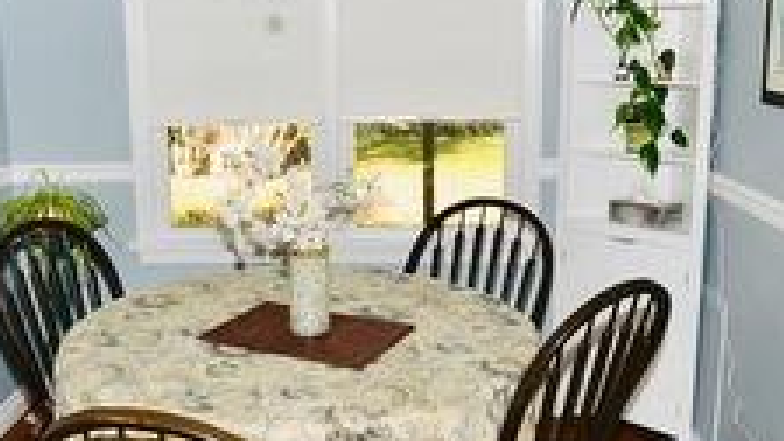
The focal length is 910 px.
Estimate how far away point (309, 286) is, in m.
2.363
